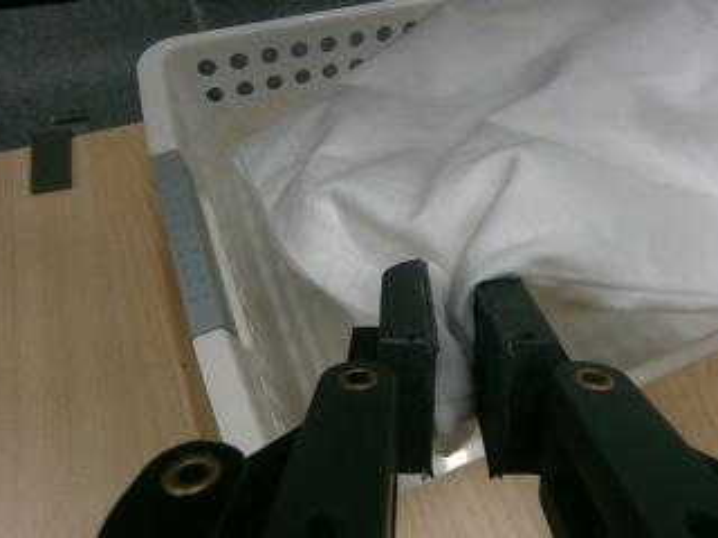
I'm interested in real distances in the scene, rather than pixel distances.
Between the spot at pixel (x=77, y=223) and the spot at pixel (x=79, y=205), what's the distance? 0.5 inches
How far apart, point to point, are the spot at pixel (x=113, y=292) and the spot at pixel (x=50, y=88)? 46.5 inches
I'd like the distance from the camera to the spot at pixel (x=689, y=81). 4.5 inches
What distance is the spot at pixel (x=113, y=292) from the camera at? 10.0 inches
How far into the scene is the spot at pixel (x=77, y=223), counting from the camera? 10.8 inches
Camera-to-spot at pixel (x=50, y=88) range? 46.7 inches
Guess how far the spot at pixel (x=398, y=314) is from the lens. 3.3 inches
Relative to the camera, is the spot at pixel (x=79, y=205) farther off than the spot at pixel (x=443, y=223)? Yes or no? yes
